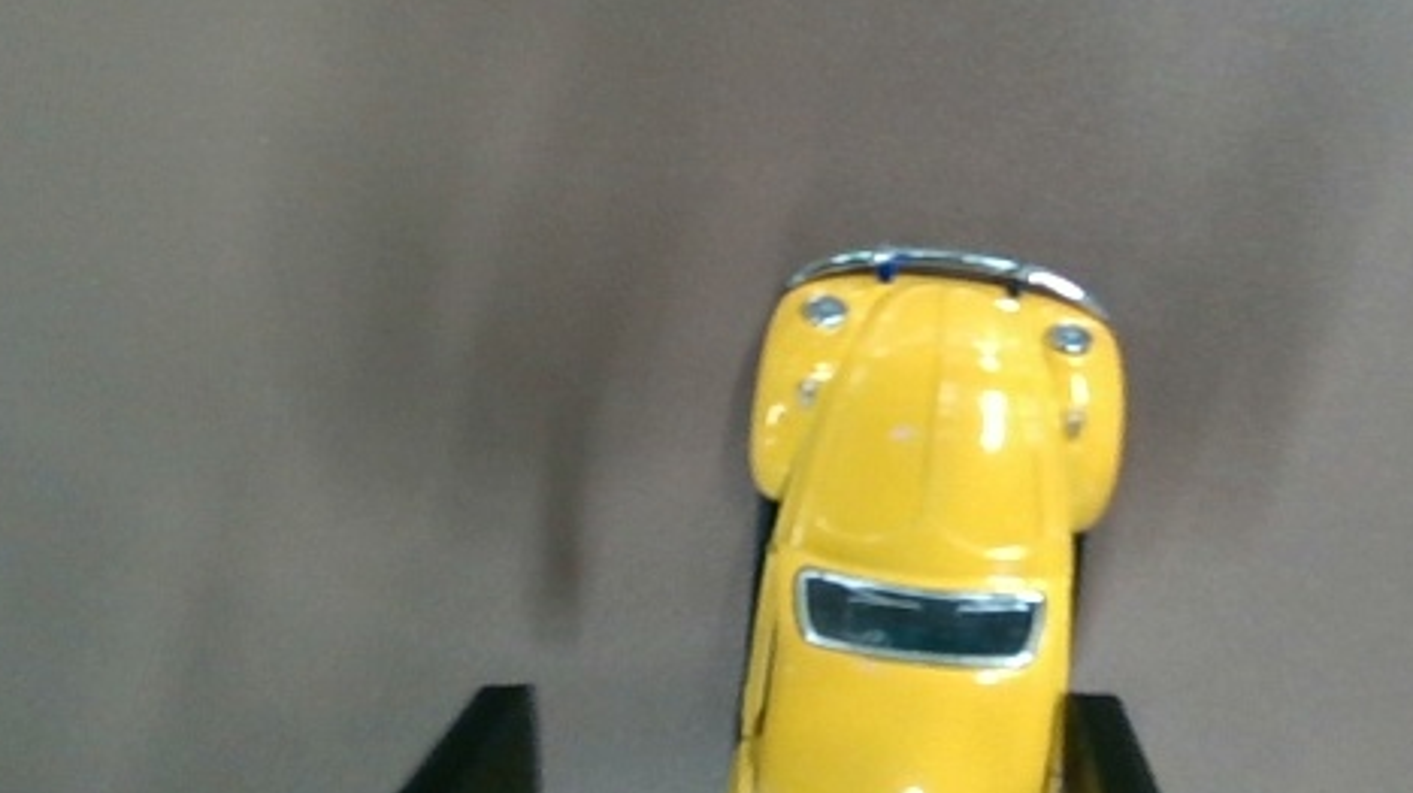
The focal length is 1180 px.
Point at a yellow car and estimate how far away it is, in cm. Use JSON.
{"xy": [939, 398], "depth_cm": 14.2}
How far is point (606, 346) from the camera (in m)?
0.167
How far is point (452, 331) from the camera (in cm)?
16.7
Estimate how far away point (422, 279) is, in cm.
16.6
